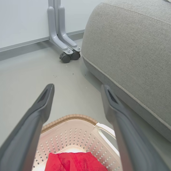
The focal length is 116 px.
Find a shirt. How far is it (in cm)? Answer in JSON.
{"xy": [74, 161], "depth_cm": 27.0}
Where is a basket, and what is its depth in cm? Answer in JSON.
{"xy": [74, 133], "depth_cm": 30.0}
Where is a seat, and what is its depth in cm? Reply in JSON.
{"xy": [159, 59], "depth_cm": 27.2}
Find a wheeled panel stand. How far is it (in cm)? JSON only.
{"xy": [64, 47], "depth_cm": 64.3}
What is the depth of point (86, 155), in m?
0.283
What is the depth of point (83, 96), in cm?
50.0
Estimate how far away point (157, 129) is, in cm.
35.4
